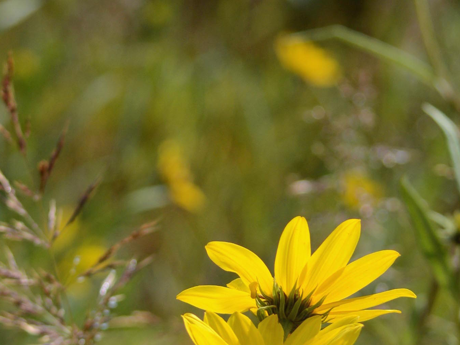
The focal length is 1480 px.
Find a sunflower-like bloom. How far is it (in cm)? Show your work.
Location: (301, 279)
Opposite edges: (178, 294), (408, 288)
Size in the image = √((408 - 178)² + (294 - 288)²) = 230 px
Real size ≈ 6.6 cm
Distance = focal length × real size / size in the image = 1480 × 6.6 / 230 = 42.5 cm
